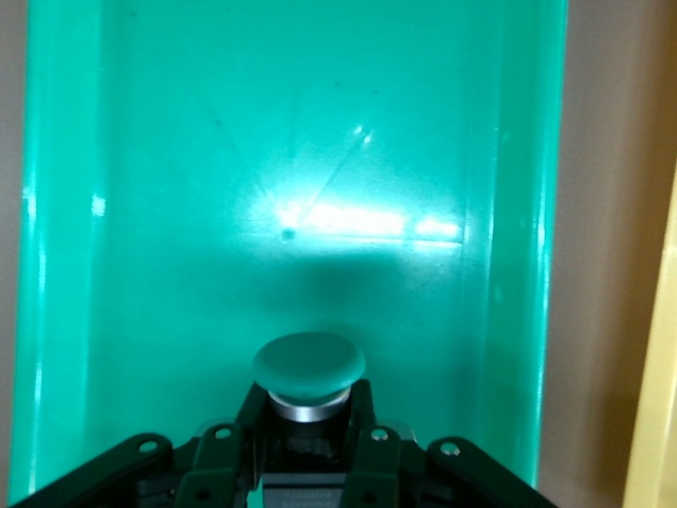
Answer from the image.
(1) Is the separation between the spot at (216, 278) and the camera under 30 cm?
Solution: yes
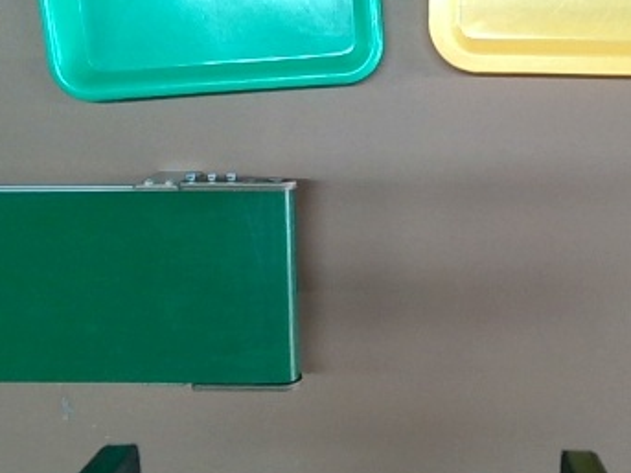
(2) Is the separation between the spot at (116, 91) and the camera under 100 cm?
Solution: yes
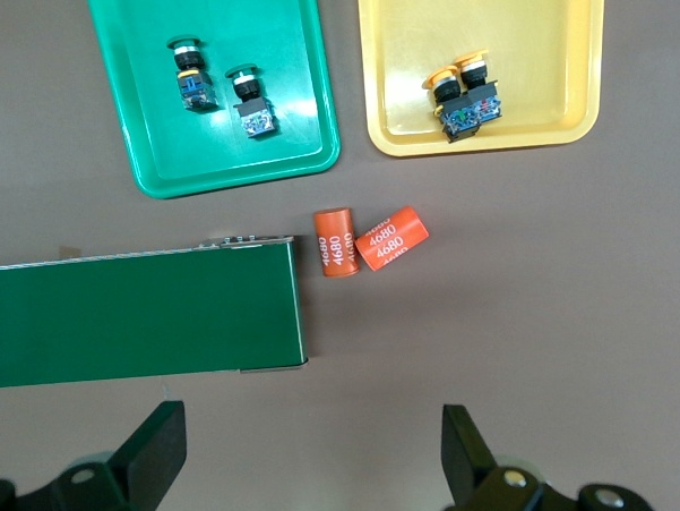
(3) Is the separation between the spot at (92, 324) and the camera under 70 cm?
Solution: yes
